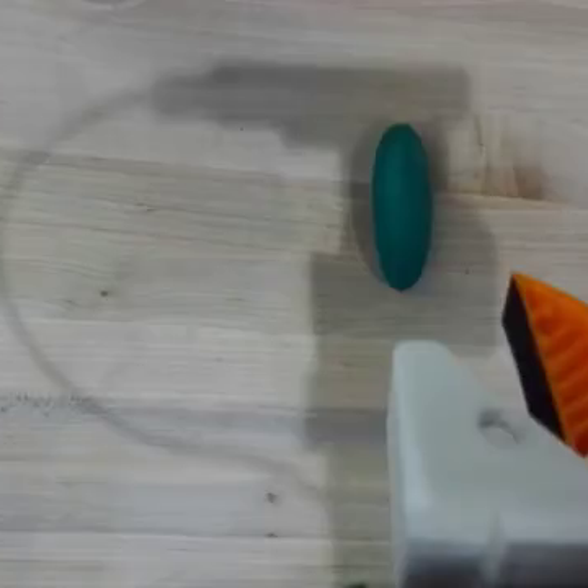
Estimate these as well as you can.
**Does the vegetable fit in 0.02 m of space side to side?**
no

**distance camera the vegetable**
roughly 0.316 m

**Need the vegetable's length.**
roughly 0.089 m

